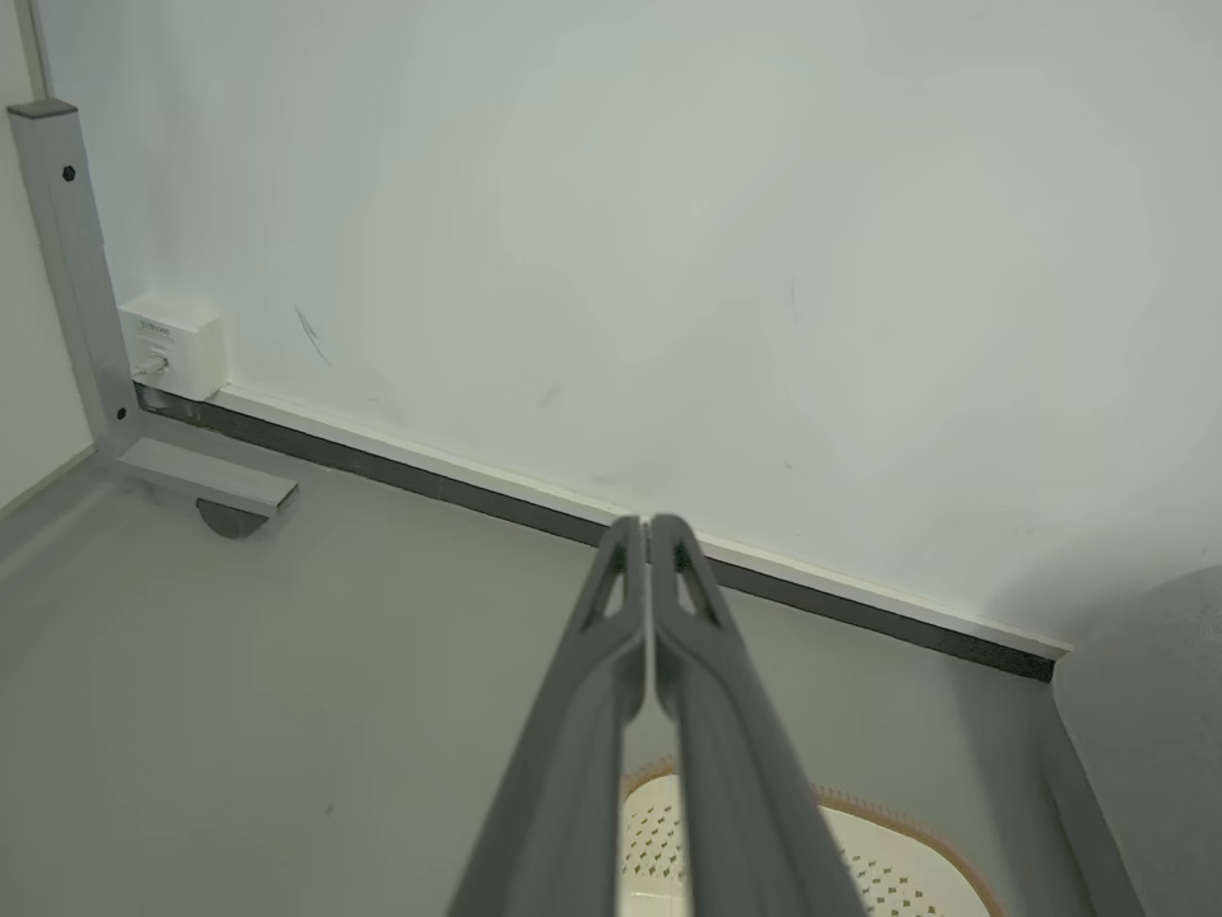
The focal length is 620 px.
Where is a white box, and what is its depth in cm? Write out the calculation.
Location: (169, 326)
Opposite edges: (169, 300), (179, 395)
Apparent span = sqrt((179 - 169)^2 + (395 - 300)^2) = 96 px
Physical span: about 10.1 cm
Depth = focal length * physical span / apparent span = 620 * 10.1 / 96 = 65.2 cm
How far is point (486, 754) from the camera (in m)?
0.553
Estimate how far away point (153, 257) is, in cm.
64.0
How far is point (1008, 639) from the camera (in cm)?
78.4
